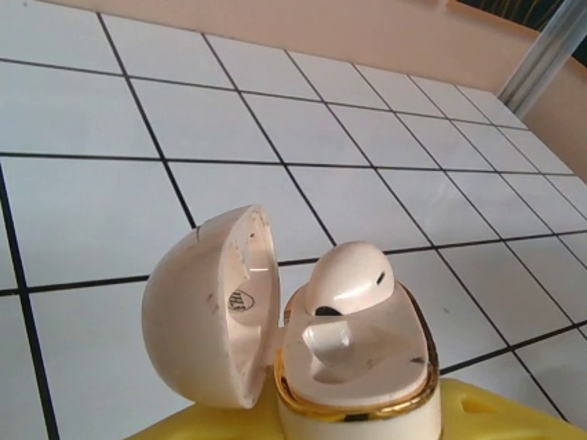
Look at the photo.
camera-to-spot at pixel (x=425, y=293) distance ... 39.6 cm
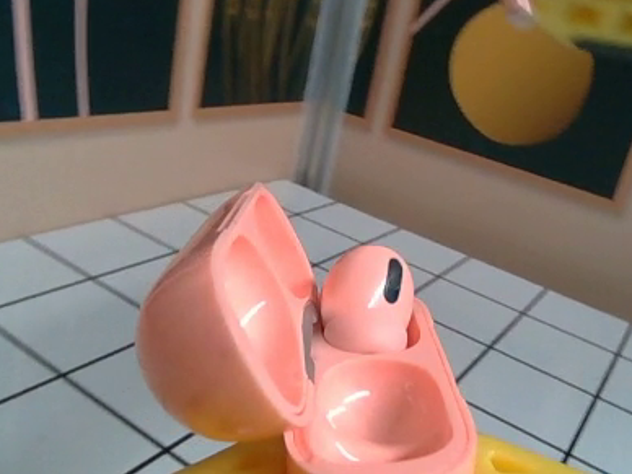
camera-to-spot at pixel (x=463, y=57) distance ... 80.9 cm
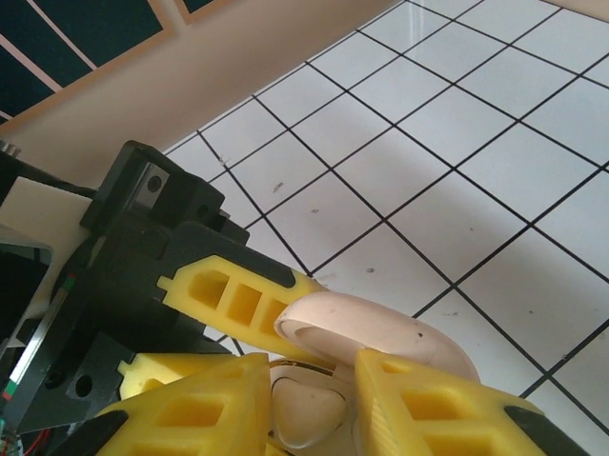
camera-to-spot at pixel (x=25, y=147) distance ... 51.5 cm
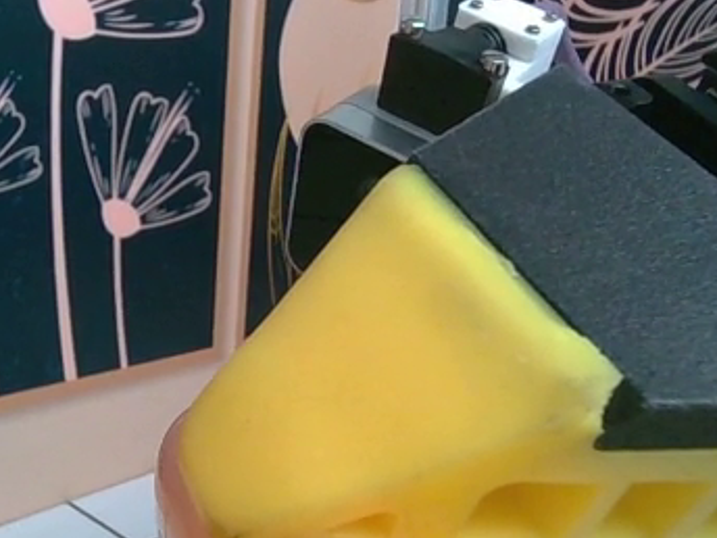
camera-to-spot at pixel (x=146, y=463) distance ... 76.0 cm
